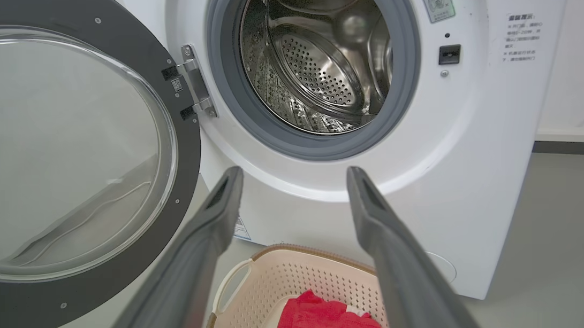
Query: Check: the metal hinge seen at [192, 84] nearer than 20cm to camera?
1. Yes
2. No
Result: 2
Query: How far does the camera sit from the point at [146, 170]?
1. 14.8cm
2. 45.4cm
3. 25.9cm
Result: 2
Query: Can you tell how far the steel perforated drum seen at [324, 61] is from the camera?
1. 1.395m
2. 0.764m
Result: 2
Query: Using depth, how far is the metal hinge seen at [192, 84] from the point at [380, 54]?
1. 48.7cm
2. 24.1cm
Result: 1
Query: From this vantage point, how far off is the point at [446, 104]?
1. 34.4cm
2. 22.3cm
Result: 1
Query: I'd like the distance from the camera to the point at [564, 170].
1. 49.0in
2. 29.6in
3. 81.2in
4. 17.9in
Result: 2
